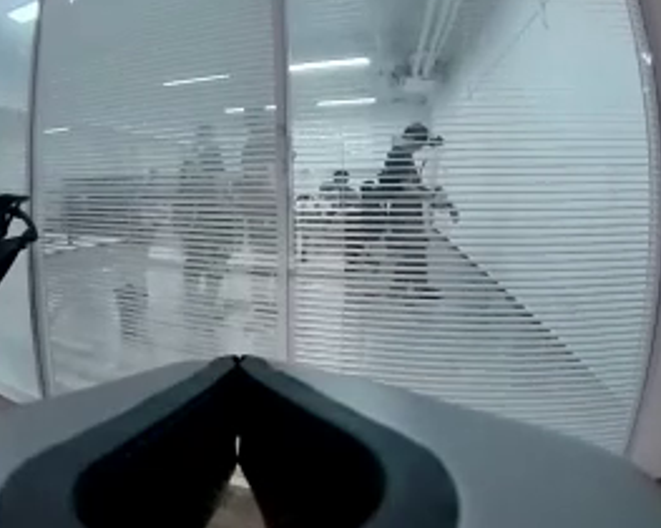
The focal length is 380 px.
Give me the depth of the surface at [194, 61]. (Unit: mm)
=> I'd say 1028mm.
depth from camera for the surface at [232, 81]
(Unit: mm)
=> Estimated at 1027mm.
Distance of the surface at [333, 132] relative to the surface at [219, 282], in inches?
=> Best guess: 22.6in.
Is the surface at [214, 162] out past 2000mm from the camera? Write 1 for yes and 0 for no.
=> 0
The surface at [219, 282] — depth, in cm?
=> I'd estimate 116.3cm.
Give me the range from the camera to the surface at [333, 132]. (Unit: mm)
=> It's roughly 1025mm from the lens.
